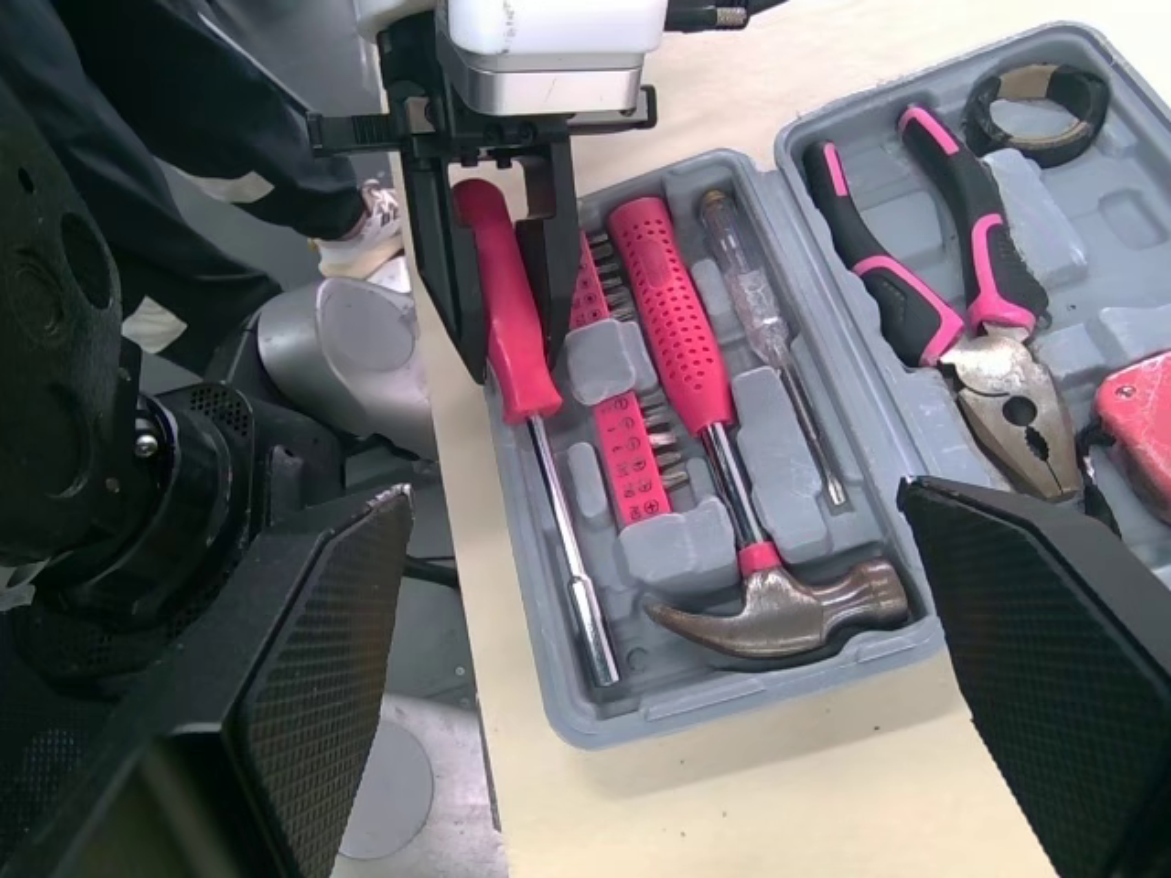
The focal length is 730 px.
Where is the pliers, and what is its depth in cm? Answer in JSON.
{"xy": [1014, 410], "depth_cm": 21.5}
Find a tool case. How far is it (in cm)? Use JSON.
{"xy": [891, 421], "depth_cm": 22.3}
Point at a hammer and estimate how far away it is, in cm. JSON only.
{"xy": [791, 617], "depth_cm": 20.9}
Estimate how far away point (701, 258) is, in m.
0.28
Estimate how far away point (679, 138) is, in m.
0.31
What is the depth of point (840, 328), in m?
0.24
